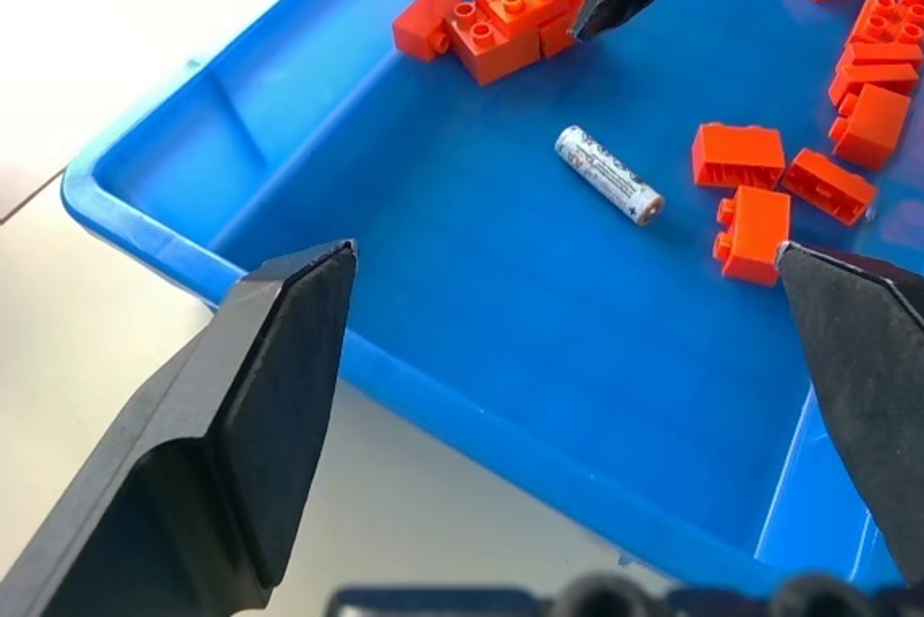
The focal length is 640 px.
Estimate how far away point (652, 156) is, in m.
0.237
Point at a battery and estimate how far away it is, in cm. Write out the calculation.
Location: (602, 170)
Endpoints: (560, 134), (656, 216)
Apparent span = √((656 − 560)² + (216 − 134)²) = 126 px
Real span ≈ 4.5 cm
Distance from the camera = focal length × real span ÷ apparent span = 640 × 4.5 ÷ 126 = 22.9 cm
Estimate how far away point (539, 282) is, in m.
0.211
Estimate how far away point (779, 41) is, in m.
0.269
